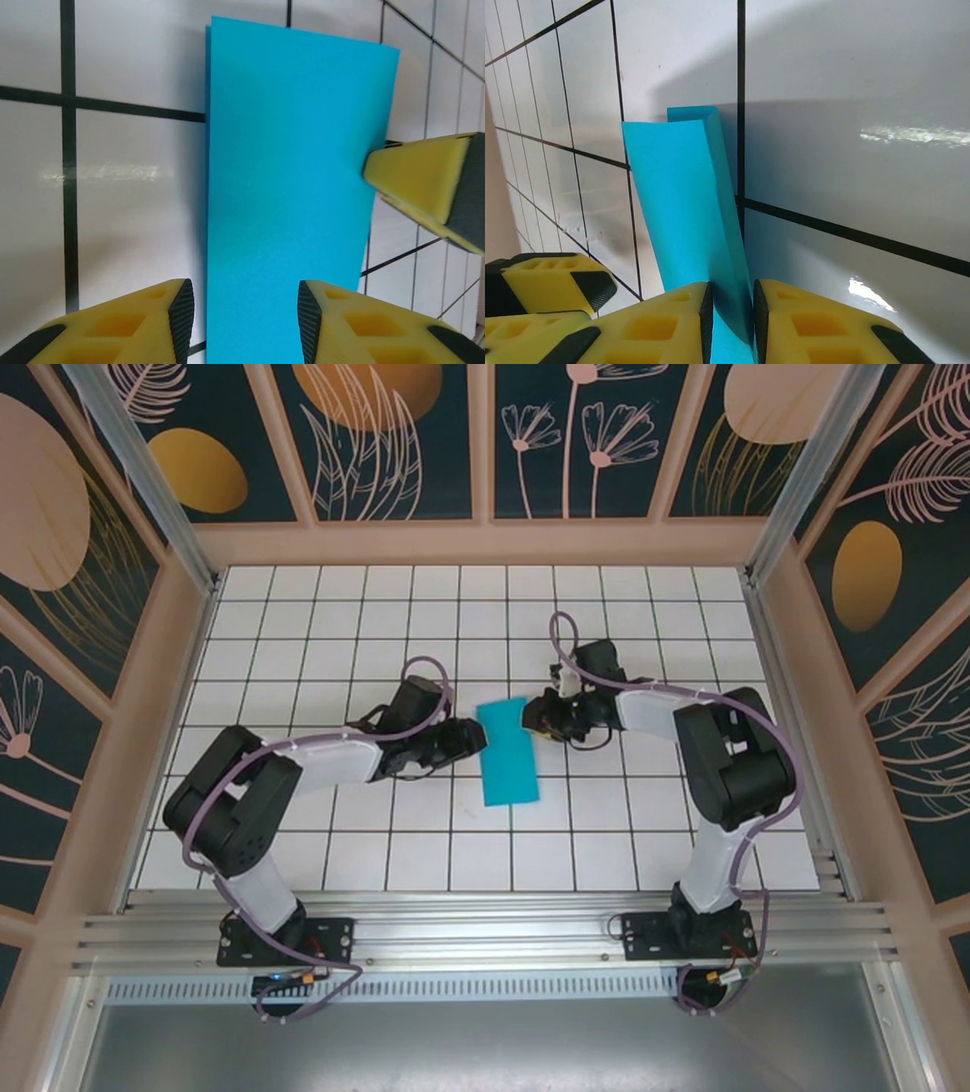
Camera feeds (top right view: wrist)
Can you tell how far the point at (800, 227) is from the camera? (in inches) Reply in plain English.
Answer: From the lens, the point at (800, 227) is about 4.2 in away.
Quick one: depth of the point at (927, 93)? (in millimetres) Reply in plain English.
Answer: The point at (927, 93) lies at roughly 72 mm from the camera.
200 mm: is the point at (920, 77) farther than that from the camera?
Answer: no
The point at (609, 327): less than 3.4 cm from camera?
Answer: no
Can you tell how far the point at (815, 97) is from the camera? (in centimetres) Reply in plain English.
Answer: The range from the camera to the point at (815, 97) is 9.3 cm.
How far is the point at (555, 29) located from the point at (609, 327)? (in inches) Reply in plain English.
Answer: A straight line from the point at (555, 29) to the point at (609, 327) would be 10.2 in long.
